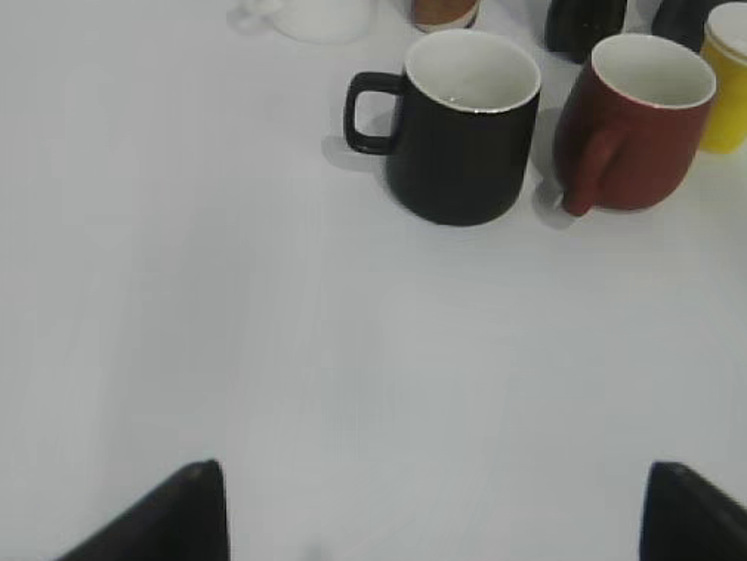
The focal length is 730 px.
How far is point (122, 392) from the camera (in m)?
0.35
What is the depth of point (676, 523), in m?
0.10
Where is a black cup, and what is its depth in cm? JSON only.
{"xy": [459, 123], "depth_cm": 39.5}
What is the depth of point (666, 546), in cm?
10.8
